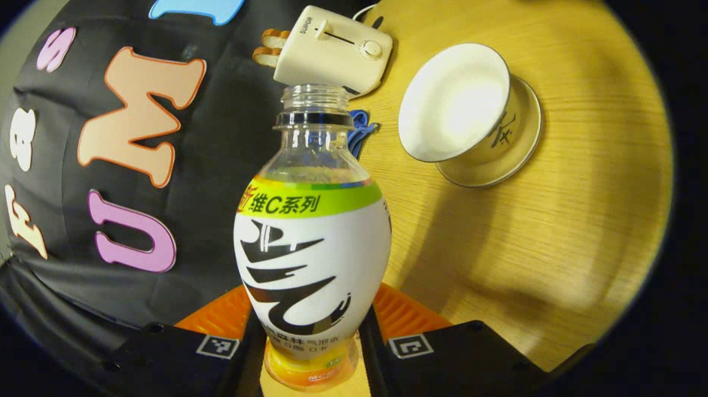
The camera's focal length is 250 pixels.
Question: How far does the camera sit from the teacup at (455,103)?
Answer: I'd estimate 15.2 cm.

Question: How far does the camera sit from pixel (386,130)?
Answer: I'd estimate 30.8 cm.

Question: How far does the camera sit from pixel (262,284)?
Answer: I'd estimate 7.8 cm.

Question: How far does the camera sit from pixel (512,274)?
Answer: I'd estimate 11.9 cm.

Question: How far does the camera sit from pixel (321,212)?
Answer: I'd estimate 7.6 cm.

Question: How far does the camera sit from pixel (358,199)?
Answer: I'd estimate 8.4 cm.

